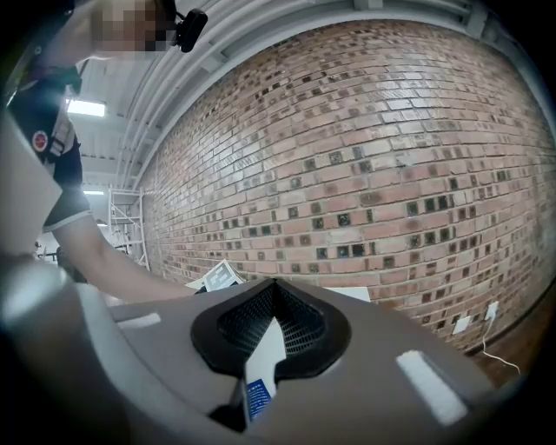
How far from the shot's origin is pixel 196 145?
880mm

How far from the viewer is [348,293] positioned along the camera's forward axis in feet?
1.16

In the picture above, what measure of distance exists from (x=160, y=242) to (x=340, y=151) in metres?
2.02

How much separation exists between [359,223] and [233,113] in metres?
0.95

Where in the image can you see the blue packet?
(254, 395)

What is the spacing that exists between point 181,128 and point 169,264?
1525mm

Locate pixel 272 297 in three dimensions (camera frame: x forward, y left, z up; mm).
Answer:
(98, 3, -66)

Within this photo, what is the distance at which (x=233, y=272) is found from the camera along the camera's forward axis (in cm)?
23.3

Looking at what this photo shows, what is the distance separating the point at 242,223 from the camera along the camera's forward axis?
2.188ft

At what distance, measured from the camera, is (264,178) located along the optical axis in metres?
0.60

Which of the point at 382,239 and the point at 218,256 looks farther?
the point at 218,256

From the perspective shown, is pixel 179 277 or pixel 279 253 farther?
pixel 179 277

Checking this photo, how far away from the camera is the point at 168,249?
3.878 feet

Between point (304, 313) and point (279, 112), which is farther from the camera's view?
point (279, 112)

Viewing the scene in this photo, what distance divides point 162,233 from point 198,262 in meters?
0.87

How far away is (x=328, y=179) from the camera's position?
0.47m

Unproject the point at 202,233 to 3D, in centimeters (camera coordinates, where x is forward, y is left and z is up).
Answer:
(83.8, 51.2, -11.0)

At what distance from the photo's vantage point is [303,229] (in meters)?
0.52
